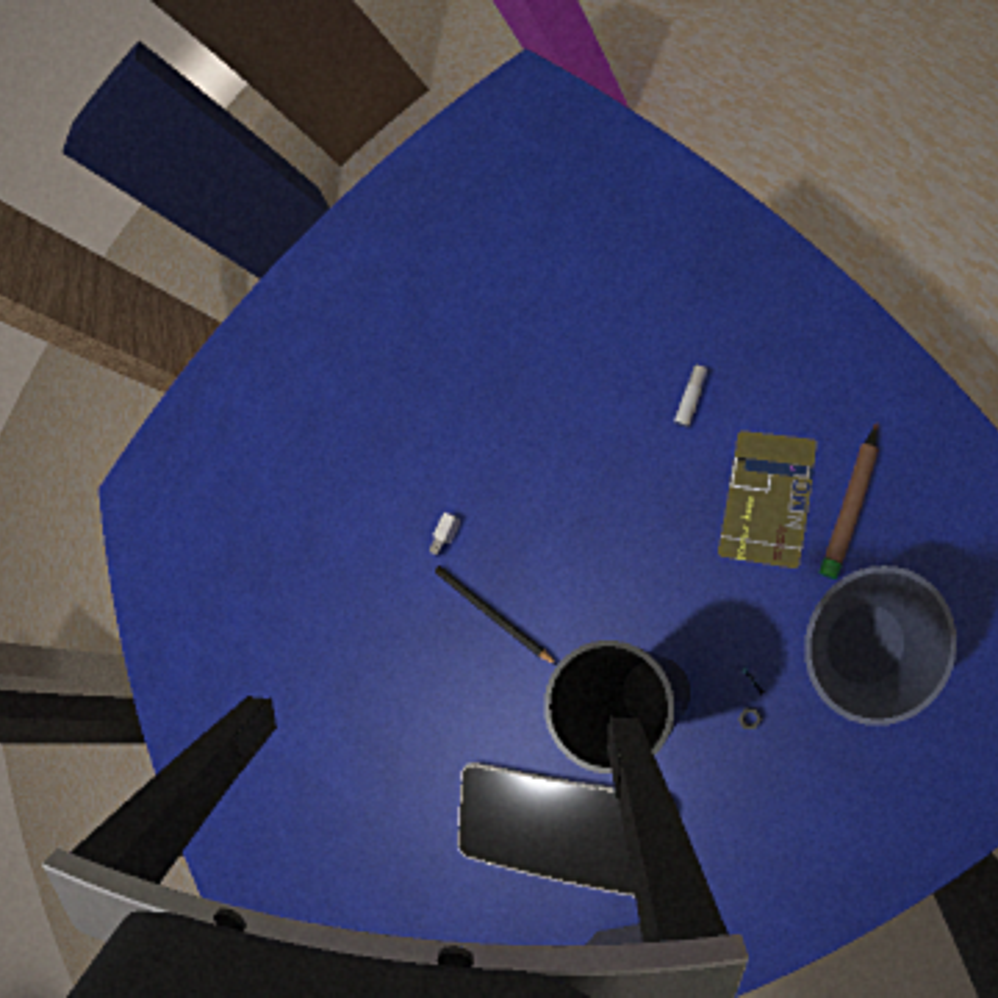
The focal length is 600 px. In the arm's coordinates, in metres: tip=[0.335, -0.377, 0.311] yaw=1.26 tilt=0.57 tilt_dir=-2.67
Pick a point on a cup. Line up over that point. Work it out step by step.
Cup: at (611, 691)
Spot straight below the gripper: (660, 679)
Gap right in the image ≈ -0.027 m
Gap up in the image ≈ -0.007 m
Image right, in the arm's axes = (cos(yaw), sin(yaw)) = (cos(1.26), sin(1.26)) = (0.306, 0.952)
Image up, in the arm's axes = (-sin(yaw), cos(yaw)) = (-0.952, 0.306)
Move = gap right × image right + gap up × image up = -0.027 × (0.306, 0.952) + (-0.007) × (-0.952, 0.306) = (-0.002, -0.028) m
New position = tip + move = (0.335, -0.377) + (-0.002, -0.028) = (0.333, -0.405) m
Distance to move = √((-0.002)² + (-0.028)²) = 0.028 m
Lined up already (within 0.02 m)? 0.028 ≥ 0.02, so no
